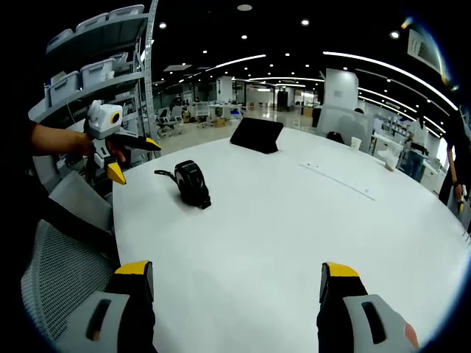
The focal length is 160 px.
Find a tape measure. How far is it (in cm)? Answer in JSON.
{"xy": [193, 183], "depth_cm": 30.5}
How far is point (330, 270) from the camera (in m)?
0.086
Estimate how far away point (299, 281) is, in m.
0.182
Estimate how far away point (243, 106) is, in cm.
472.4
